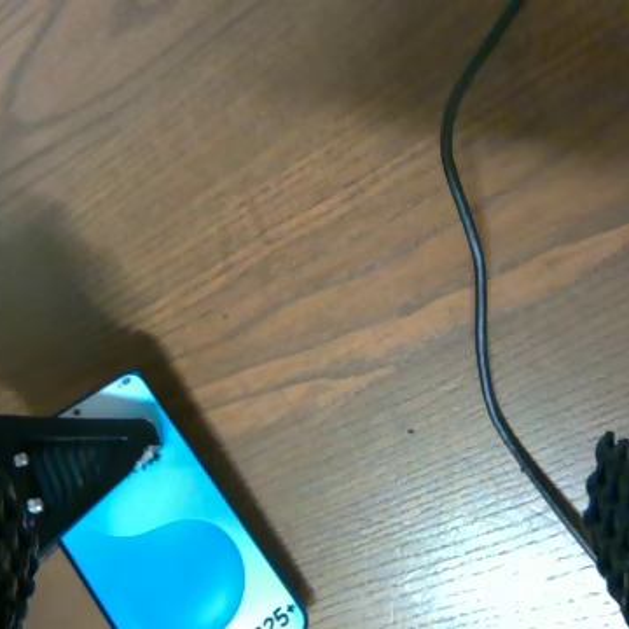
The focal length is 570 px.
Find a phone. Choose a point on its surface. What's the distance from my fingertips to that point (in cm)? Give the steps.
Where the fingertips would meet: at (288, 520), depth ≈ 9.5 cm
Phone: at (177, 570), depth ≈ 29.6 cm
Forward = object depth − fingertip depth = 29.6 − 9.5 = 20.1 cm
Right of the fingertips ≈ -5.9 cm
Down from the fingertips ≈ 10.1 cm
Straight-line distance = √(forward² + right² + down²) = √(20.1² + (-5.9)² + 10.1²) = 23.3 cm
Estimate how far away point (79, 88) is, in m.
0.341
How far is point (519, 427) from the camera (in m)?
0.247
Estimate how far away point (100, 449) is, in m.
0.270
